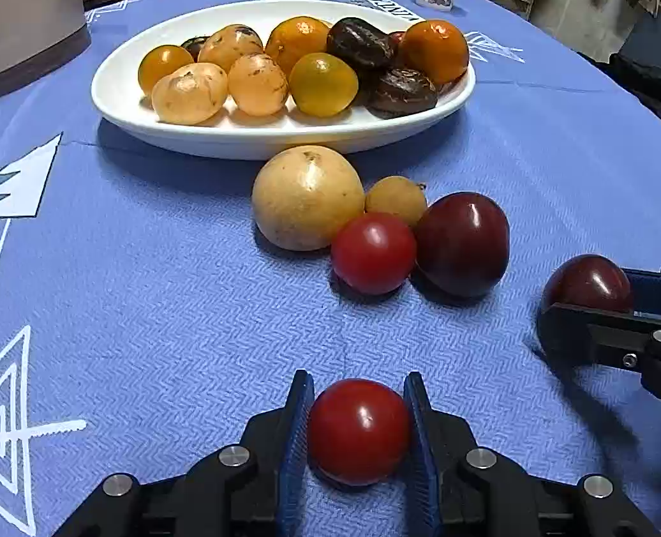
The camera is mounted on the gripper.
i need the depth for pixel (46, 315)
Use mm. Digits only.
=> 139
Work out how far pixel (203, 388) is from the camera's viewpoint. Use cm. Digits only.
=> 12.6
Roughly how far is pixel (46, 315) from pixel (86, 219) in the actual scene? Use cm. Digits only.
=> 5.7
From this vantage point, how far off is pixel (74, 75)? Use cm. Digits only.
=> 29.7
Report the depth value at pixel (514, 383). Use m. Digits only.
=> 0.131
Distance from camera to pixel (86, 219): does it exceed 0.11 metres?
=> Yes.
